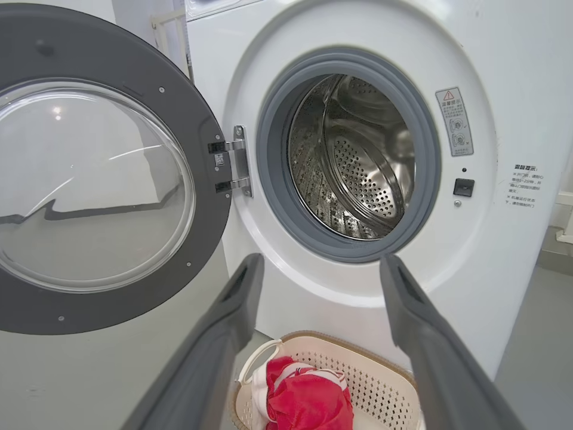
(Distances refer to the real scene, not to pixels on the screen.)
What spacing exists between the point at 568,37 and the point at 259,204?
520 millimetres

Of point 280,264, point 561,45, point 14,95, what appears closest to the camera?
point 561,45

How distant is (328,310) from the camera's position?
1.891ft

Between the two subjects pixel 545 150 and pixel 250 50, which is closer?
pixel 545 150

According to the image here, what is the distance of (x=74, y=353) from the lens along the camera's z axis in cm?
80.7

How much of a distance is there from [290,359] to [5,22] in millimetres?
667

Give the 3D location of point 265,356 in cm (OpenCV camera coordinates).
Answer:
(-4.2, 28.0, 56.0)

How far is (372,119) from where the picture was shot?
782 mm

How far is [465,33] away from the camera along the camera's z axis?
311mm

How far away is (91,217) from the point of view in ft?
1.519

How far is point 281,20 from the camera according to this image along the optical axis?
466 mm

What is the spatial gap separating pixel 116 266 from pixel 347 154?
656 mm

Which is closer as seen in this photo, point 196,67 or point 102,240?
point 102,240

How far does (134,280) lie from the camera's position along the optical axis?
0.522m

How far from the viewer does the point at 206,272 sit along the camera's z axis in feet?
3.774

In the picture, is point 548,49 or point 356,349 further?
point 356,349

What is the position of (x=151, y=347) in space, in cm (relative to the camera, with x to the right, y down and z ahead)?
(-37.2, 36.5, 80.2)

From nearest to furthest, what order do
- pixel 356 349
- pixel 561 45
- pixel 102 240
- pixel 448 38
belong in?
pixel 561 45 → pixel 448 38 → pixel 102 240 → pixel 356 349

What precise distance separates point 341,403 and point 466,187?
400 mm

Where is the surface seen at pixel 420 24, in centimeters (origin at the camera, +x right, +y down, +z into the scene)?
(15.8, -22.6, 34.6)

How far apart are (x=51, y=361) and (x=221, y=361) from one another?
3.316 ft

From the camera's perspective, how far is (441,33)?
1.087 feet

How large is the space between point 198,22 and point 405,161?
55.2 cm
